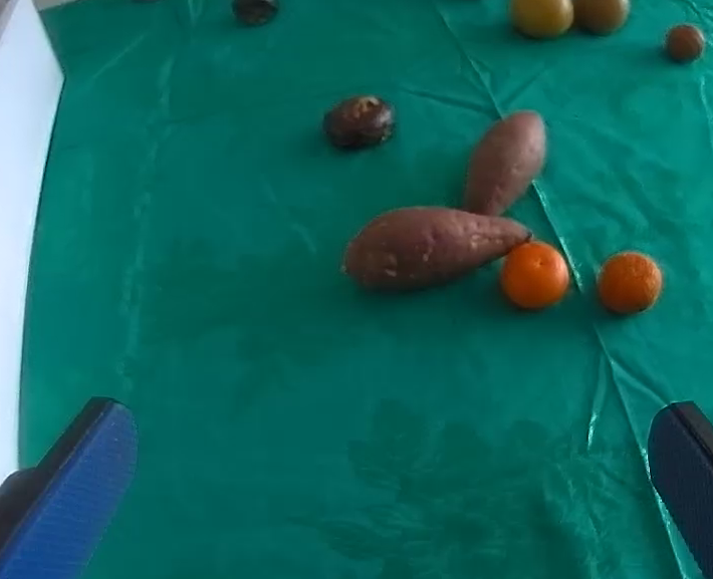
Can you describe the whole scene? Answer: A creased, shiny green sheet covers the surface, with two reddish-brown tubers touching near the middle and two orange fruits to their right. Dark, wrinkled round items lie farther back, and a few yellowish and brownish round ones sit near the top right. A white edge runs down the left side, and two blue and black gripper fingers reach in from the bottom corners.
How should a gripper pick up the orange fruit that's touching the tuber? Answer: Gently, around its sides, without squeezing hard.
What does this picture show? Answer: Several fruits and vegetables are spread out on a green sheet, with the tips of a gripper at the bottom corners.
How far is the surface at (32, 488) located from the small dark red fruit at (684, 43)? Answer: 0.484 meters
